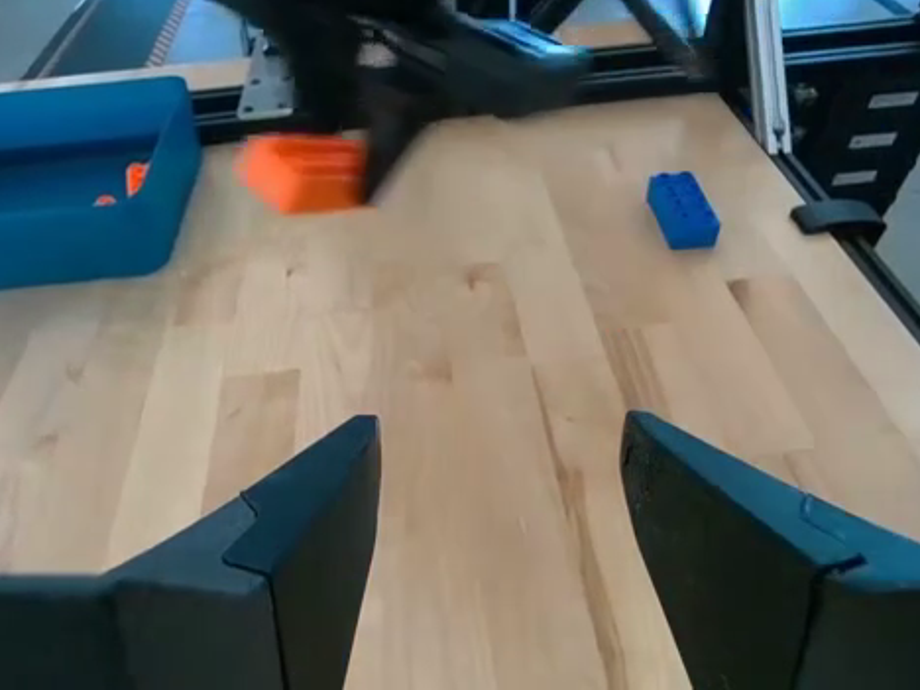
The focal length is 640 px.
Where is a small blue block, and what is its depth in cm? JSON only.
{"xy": [687, 219], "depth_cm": 43.7}
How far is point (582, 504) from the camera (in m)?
0.321
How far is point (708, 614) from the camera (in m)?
0.078
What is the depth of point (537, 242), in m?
0.459
